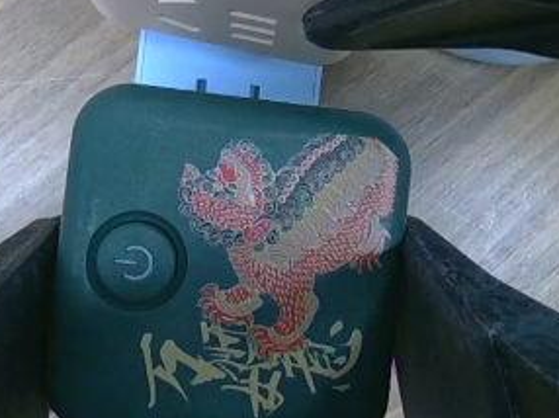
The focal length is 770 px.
Q1. Depth estimate for pixel column 540, row 407, please. Report lengths in centimeters.
A1. 7.1 centimeters

Q2. How far away from the viewer does the dark green adapter cube at column 227, row 264 sit? Report lengths in centimeters.
A2. 12.1 centimeters

Q3. Estimate, in the real 3D scene, the distance from pixel column 339, row 301 to the dark green adapter cube at column 227, row 264. Report lengths in centimeters.
A3. 1.9 centimeters

Q4. What's the camera's distance to pixel column 339, row 40? Report lengths in centimeters.
A4. 11.1 centimeters

Q5. Estimate how far pixel column 239, row 319 lies from pixel column 489, row 245 in the physical scene. Report lengths in centimeters.
A5. 11.7 centimeters

Q6. I'd like to know the distance between pixel column 368, row 159 and pixel column 339, row 40. Report lengths in centimeters.
A6. 2.2 centimeters

Q7. How far away from the viewer does pixel column 239, row 319 sit? Report lengths in centimeters.
A7. 12.2 centimeters

Q8. What's the range from the camera to pixel column 2, row 366? Report lengths in centimeters.
A8. 10.9 centimeters

